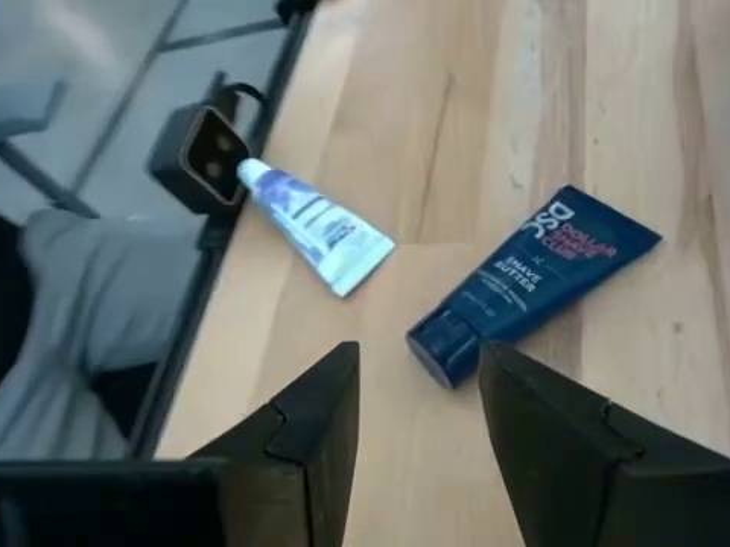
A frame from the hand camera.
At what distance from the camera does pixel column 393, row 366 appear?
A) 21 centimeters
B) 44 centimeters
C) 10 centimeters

A)

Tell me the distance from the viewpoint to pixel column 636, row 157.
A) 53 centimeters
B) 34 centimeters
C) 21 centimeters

C)

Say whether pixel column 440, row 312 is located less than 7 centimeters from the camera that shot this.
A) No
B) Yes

A)

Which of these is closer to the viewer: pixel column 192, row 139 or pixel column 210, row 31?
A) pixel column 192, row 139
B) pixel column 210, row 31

A)

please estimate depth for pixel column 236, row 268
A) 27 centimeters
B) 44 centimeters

A)

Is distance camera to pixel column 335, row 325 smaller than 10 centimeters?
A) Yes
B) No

B)

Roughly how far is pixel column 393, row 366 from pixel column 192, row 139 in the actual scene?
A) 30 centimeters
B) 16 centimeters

B)

